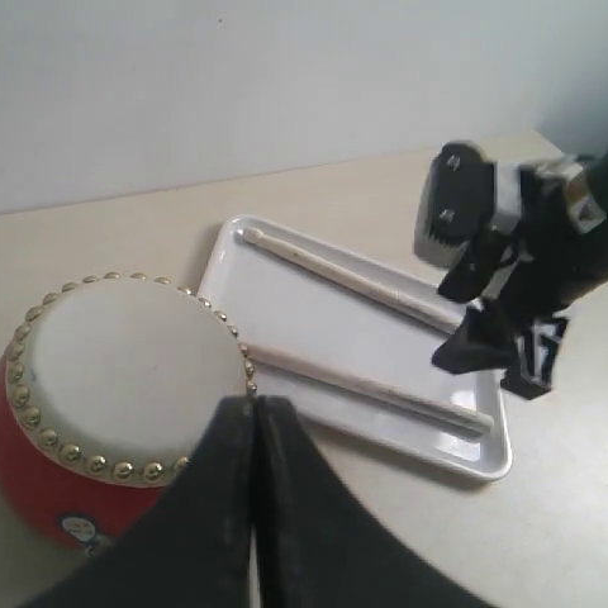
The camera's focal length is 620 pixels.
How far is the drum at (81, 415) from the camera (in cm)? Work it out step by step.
Physical size ≈ 13.7 cm
Edges: (6, 498), (191, 296)
Size in pixels = √((191 - 6)² + (498 - 296)²) = 274 px
Depth = focal length · physical size / size in pixels = 620 · 13.7 / 274 = 31.0 cm
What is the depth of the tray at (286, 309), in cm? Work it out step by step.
Physical size ≈ 26.6 cm
Edges: (200, 286), (502, 401)
Size in pixels = √((502 - 200)² + (401 - 286)²) = 323 px
Depth = focal length · physical size / size in pixels = 620 · 26.6 / 323 = 51.1 cm
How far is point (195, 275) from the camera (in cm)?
52.1
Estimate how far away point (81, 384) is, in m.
0.294
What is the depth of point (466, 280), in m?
0.361
